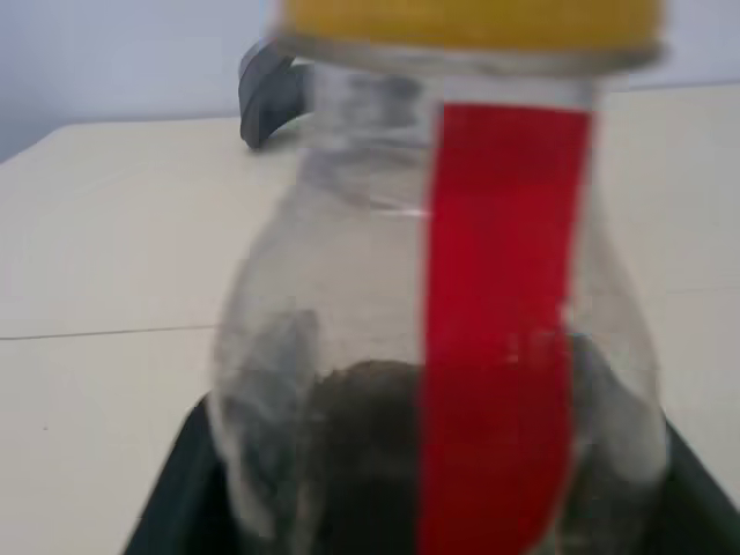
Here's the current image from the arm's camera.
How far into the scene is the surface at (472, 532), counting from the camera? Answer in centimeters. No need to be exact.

5

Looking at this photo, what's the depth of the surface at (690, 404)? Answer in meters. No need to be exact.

0.17

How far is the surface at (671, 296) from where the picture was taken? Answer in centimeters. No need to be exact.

23

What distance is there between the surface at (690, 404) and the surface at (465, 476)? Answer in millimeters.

163

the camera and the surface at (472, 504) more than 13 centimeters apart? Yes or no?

no

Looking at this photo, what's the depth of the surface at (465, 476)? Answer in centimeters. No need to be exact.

6

